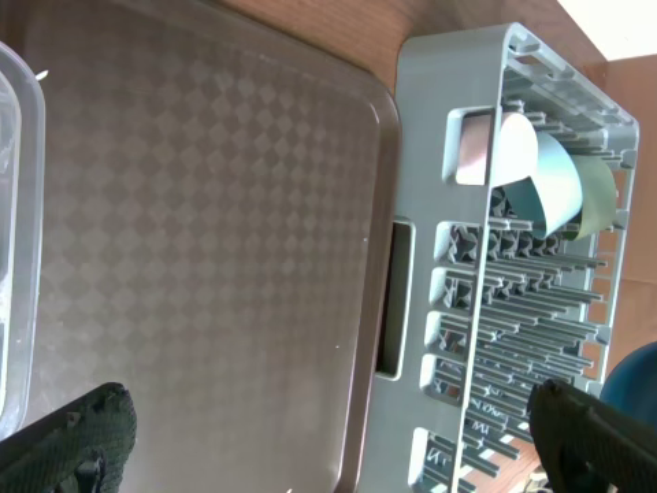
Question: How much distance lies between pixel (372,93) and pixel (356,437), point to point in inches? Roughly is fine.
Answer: Approx. 13 in

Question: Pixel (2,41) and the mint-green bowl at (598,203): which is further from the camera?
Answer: The mint-green bowl at (598,203)

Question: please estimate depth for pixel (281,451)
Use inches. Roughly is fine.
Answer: Approx. 15 in

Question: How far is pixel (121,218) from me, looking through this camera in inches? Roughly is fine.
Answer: Approx. 10 in

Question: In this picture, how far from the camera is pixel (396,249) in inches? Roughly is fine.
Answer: Approx. 16 in

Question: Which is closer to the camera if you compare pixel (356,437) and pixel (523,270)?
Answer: Pixel (356,437)

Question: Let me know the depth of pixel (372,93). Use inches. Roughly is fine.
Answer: Approx. 15 in

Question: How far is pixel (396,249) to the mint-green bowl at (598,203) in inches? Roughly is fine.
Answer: Approx. 12 in

